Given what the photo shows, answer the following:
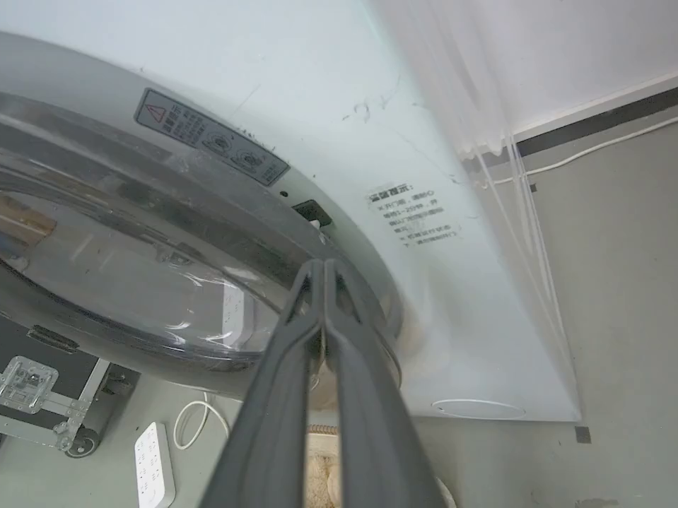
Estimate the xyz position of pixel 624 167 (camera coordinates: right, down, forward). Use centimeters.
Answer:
(51.2, -15.6, 63.9)

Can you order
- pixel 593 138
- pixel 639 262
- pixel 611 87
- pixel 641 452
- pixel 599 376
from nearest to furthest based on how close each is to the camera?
1. pixel 641 452
2. pixel 599 376
3. pixel 639 262
4. pixel 611 87
5. pixel 593 138

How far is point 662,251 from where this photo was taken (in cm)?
53.4

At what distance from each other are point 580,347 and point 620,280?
4.80 inches

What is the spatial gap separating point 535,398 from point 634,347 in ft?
0.759

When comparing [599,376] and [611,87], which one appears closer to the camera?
[599,376]

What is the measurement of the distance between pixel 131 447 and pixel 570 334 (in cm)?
115.6

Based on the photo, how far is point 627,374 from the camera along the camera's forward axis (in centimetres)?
47.9

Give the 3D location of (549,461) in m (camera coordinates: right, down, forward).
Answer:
(0.281, 0.278, 0.474)

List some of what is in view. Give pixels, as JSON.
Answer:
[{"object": "door", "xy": [113, 268]}]

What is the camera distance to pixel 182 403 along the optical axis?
992mm

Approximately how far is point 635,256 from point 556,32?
0.379 m

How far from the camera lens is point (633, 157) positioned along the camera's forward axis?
63.9 cm

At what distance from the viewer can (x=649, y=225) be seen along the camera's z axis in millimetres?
564

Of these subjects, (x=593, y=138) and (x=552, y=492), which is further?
(x=593, y=138)

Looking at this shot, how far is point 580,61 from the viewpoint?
0.598 meters

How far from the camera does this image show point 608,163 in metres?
0.661

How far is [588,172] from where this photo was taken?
2.218 ft
